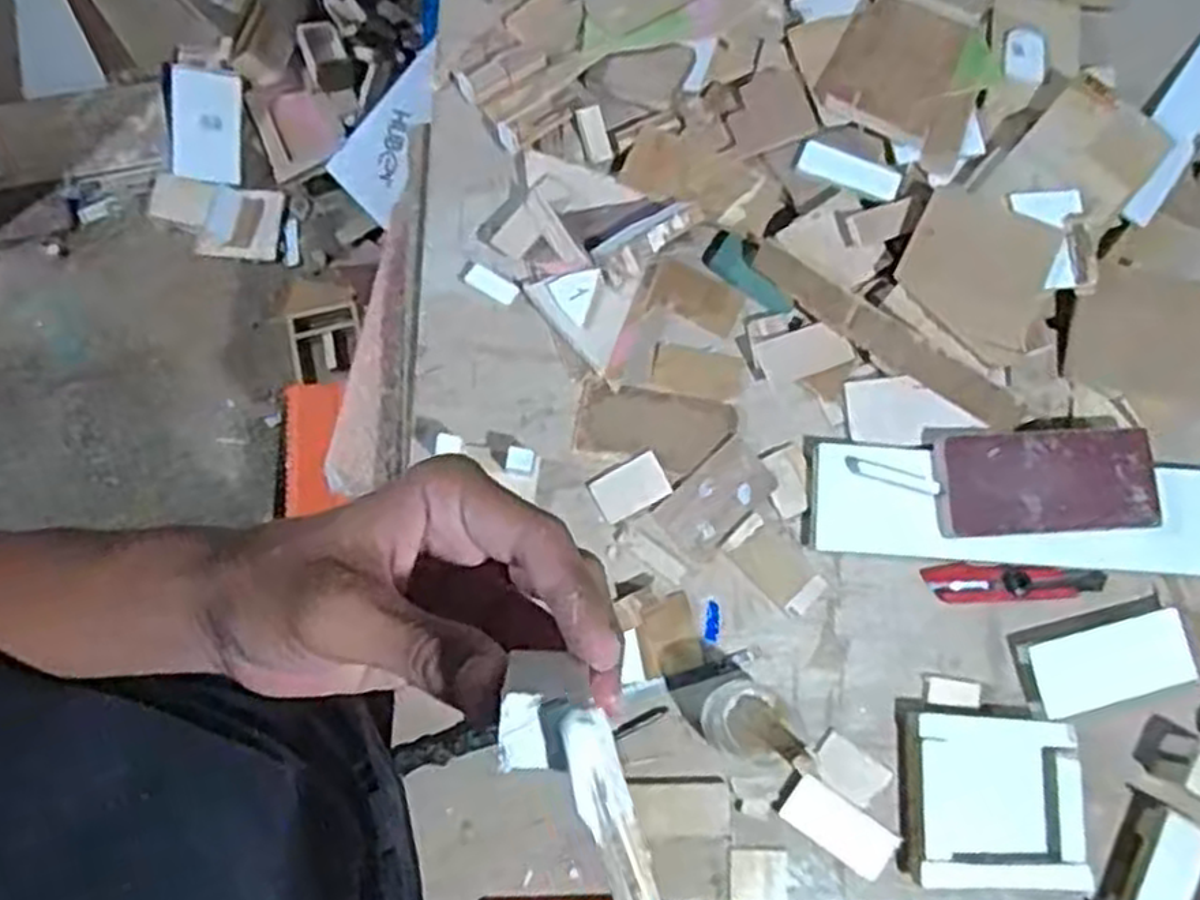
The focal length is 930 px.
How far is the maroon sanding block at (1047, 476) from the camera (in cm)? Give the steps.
Edge pixels: (939, 487), (1156, 474)
Physical size across the line of sight ≈ 19.4 cm
Apparent size = √((1156 - 939)² + (487 - 474)²) = 217 px
Distance = focal length × physical size / apparent size = 930 × 19.4 / 217 = 83.1 cm
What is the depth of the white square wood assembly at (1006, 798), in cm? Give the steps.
Edge pixels: (900, 798), (1084, 798)
Physical size across the line of sight ≈ 15.6 cm
Apparent size = 1084 - 900 = 184 px
Distance = focal length × physical size / apparent size = 930 × 15.6 / 184 = 78.8 cm
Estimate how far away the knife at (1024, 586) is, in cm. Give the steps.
Edge pixels: (924, 583), (1106, 583)
Physical size across the line of sight ≈ 16.2 cm
Apparent size = 1106 - 924 = 182 px
Distance = focal length × physical size / apparent size = 930 × 16.2 / 182 = 82.8 cm
